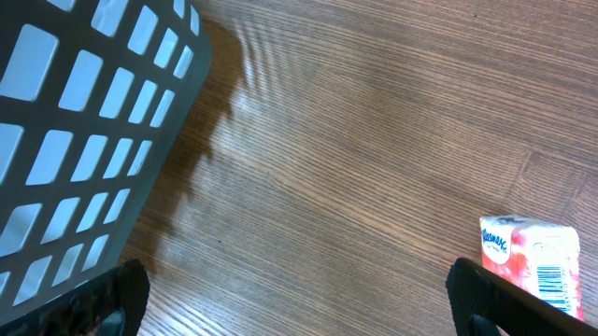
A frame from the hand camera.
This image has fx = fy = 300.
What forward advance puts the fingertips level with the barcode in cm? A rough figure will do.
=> 4 cm or so.
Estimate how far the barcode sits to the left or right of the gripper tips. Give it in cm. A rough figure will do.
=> Approximately 14 cm to the right.
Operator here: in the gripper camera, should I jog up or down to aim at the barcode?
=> That's a move down.
